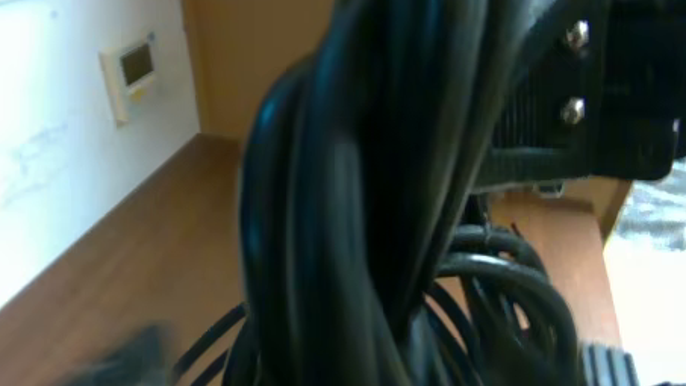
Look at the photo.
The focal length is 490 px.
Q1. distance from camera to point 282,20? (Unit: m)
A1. That's 0.896 m.

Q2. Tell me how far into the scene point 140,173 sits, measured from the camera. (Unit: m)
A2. Close to 0.899 m.

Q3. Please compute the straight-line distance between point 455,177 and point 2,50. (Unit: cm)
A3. They're about 69.5 cm apart.

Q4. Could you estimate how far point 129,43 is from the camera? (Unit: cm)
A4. Somewhere near 79.9 cm.

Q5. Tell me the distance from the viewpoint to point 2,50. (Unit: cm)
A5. I'd estimate 59.2 cm.

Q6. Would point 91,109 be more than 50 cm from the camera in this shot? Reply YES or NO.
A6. YES

